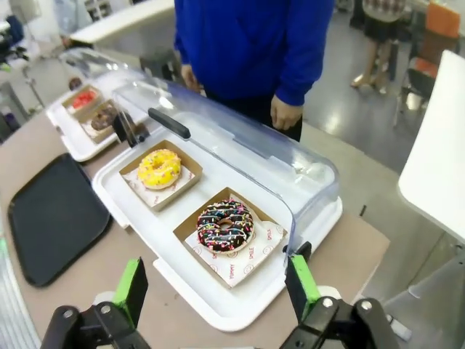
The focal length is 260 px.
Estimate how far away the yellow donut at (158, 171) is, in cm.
52.6
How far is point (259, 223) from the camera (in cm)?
44.0
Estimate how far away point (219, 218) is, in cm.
42.8
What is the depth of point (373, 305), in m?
0.08
